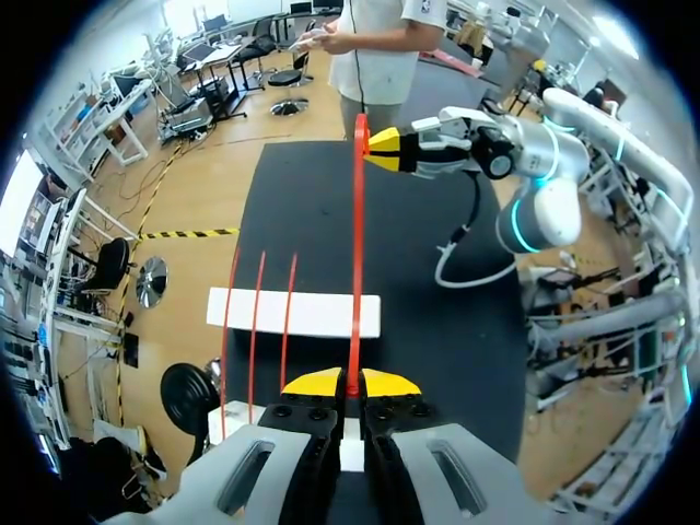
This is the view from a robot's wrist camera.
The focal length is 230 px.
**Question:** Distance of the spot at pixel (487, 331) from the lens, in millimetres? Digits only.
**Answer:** 445

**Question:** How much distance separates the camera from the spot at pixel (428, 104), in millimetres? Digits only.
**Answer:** 1251

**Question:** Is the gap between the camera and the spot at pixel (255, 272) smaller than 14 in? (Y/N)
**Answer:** N.

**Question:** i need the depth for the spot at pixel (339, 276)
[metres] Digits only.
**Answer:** 0.466

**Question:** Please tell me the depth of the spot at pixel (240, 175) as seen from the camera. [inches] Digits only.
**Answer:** 58.9

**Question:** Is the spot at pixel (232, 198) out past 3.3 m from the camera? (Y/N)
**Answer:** N.

